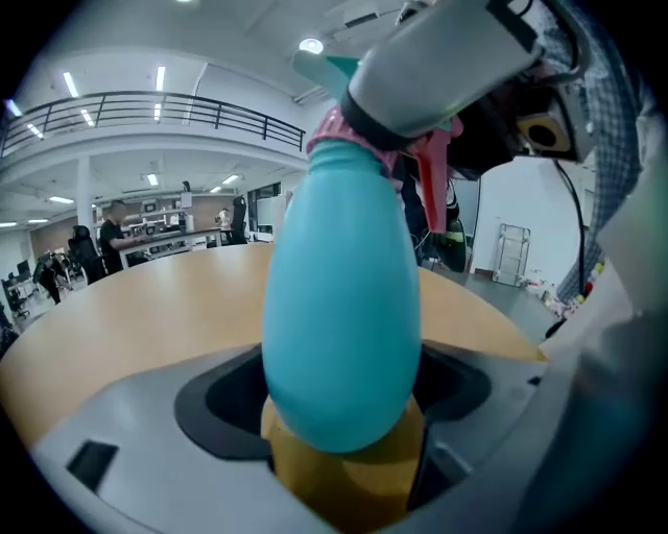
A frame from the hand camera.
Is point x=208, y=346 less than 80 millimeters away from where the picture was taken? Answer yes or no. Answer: no
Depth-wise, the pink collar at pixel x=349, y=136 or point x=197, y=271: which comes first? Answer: pink collar at pixel x=349, y=136
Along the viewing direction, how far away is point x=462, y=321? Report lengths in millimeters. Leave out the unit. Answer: 171
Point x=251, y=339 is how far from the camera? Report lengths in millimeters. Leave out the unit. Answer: 143
